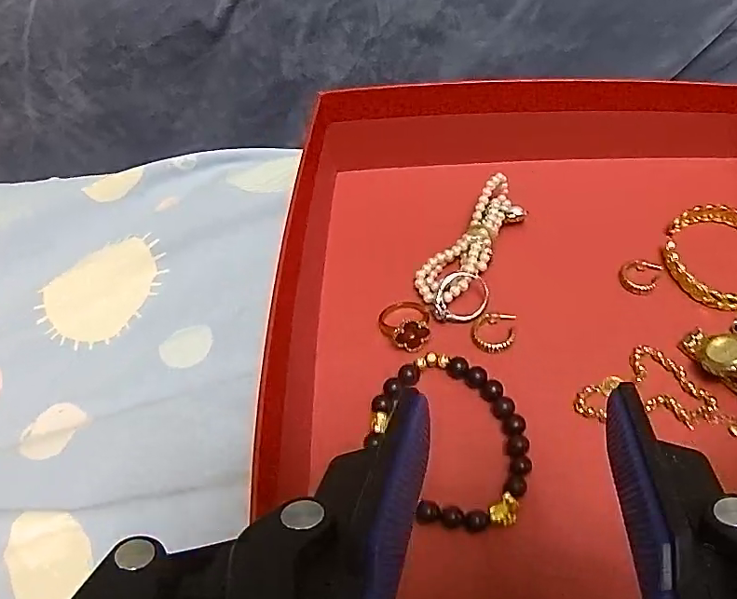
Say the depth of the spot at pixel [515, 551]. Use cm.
17.3 cm
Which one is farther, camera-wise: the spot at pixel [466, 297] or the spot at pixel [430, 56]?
The spot at pixel [430, 56]
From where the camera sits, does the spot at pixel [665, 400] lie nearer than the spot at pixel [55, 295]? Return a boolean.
True
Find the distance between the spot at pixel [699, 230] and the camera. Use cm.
24.2 cm
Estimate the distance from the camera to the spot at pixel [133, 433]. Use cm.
21.7 cm
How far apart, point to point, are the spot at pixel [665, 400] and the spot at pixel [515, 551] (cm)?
8.1 cm
